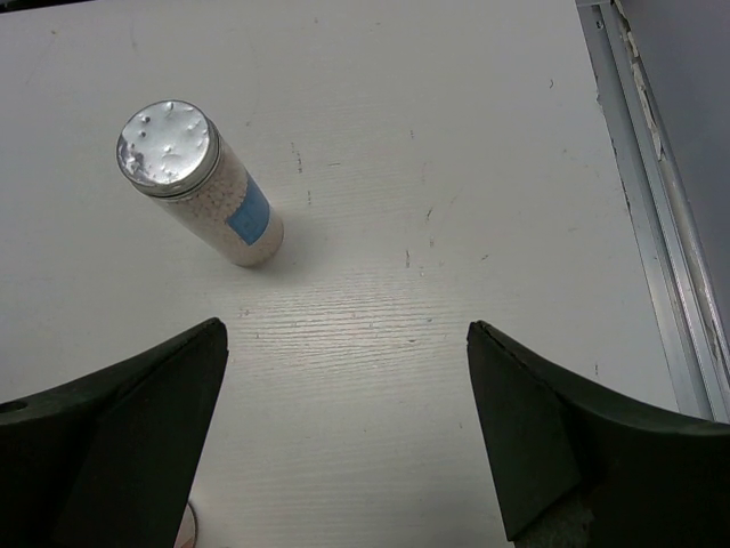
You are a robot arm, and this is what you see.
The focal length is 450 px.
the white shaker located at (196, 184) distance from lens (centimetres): 25.5
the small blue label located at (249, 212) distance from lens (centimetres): 31.5
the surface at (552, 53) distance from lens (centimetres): 41.4
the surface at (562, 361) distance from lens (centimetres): 34.3
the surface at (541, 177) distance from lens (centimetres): 38.3
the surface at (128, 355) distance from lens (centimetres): 37.7
